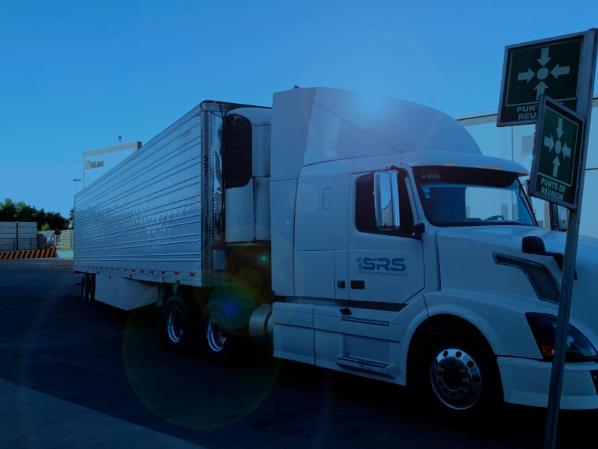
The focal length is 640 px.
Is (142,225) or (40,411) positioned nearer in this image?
(40,411)

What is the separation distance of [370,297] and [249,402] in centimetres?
175

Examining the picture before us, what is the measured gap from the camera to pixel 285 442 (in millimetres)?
5452

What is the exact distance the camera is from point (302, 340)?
738cm

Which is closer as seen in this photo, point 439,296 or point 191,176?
point 439,296

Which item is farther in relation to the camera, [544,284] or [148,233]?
[148,233]

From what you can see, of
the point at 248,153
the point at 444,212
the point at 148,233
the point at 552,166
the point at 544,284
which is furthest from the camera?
the point at 148,233

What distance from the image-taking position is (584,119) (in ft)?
12.7

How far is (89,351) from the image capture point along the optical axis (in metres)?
10.1

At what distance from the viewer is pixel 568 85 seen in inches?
160

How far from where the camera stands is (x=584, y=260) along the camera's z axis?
5306 mm

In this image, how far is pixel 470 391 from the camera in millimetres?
5548

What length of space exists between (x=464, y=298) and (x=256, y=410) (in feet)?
8.00

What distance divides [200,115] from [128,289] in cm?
556

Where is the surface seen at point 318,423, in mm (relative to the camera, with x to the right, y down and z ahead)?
(183, 1891, 6043)

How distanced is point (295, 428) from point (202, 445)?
97cm

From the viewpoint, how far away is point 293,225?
25.1 ft

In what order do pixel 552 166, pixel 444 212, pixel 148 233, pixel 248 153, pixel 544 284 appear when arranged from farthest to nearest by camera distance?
1. pixel 148 233
2. pixel 248 153
3. pixel 444 212
4. pixel 544 284
5. pixel 552 166

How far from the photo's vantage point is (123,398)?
694 centimetres

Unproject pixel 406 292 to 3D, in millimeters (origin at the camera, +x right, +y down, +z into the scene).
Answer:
(1056, 665, 6282)

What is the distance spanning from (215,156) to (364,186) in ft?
9.08

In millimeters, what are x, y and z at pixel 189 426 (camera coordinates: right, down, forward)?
(-1020, 1890, 5931)

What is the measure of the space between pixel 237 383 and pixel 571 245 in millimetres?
5103
